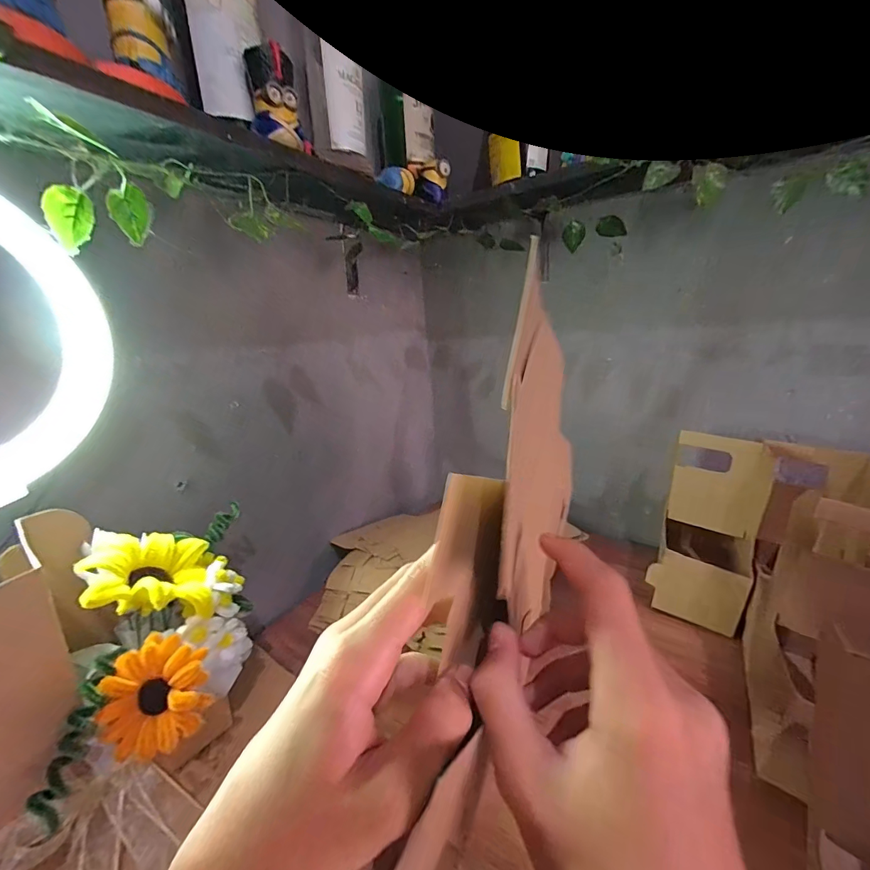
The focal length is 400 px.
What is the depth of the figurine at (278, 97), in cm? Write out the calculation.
Endpoints: (269, 40), (296, 149)
True size ≈ 11.1 cm
Size in the image = √((296 - 269)² + (149 - 40)²) = 112 px
Depth = focal length · true size / size in the image = 400 · 11.1 / 112 = 39.6 cm
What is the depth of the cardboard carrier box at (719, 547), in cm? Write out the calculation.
Endpoints: (732, 437), (689, 622)
True size ≈ 26.4 cm
Size in the image = √((732 - 689)² + (622 - 437)²) = 190 px
Depth = focal length · true size / size in the image = 400 · 26.4 / 190 = 55.6 cm
